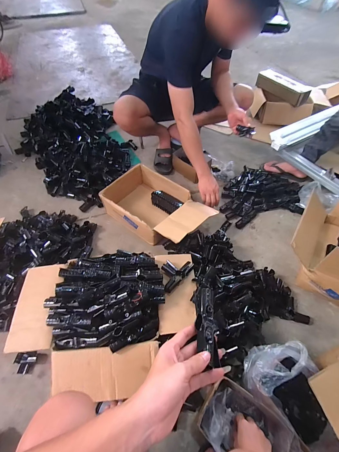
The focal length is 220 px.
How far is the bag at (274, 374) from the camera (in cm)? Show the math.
Endpoints: (243, 383), (307, 350)
Actual size ≈ 21.5 cm
Size in the image = √((307 − 243)² + (383 − 350)²) = 72 px
Depth = focal length × actual size ÷ size in the image = 220 × 21.5 ÷ 72 = 65.7 cm
